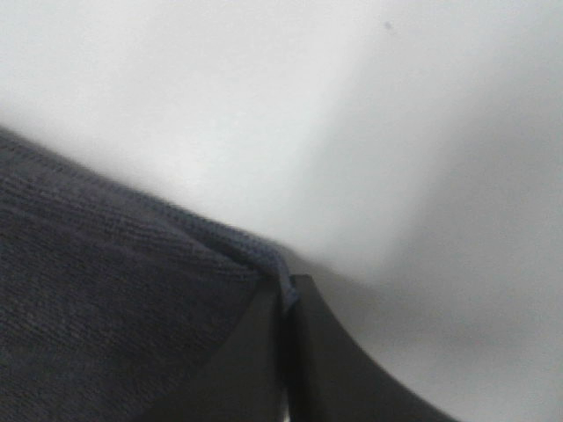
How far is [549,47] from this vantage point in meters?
0.122

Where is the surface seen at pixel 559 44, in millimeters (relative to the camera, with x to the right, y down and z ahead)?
(76, -42, 122)

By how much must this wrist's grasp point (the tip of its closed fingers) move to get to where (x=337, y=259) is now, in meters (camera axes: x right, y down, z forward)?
(0.017, -0.012, 0.012)

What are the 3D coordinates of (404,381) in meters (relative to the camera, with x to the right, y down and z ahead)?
(0.037, 0.057, 0.135)

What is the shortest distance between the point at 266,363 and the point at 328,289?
0.059m

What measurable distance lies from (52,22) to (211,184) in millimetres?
69

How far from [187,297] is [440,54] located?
10.2cm

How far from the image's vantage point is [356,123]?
0.422ft

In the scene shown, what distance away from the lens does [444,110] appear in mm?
126

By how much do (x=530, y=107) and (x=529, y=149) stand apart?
12 millimetres

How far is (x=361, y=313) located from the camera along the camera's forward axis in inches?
5.25

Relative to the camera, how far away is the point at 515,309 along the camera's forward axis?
129 mm

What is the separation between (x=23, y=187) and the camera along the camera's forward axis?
13.3 centimetres

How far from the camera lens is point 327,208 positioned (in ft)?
0.431

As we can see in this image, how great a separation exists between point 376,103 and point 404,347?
0.073m

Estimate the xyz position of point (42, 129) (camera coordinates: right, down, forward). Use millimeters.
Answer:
(-74, -21, 138)

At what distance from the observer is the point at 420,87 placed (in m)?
0.126

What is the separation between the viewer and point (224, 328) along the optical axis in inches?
5.24

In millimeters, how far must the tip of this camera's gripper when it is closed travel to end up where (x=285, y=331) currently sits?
14

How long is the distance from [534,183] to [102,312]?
131 mm

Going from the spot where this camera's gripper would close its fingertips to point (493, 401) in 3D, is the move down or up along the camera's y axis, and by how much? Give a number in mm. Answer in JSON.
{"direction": "down", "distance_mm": 30}

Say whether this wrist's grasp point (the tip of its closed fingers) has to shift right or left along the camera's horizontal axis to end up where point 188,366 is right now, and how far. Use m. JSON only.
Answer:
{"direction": "left", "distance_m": 0.028}
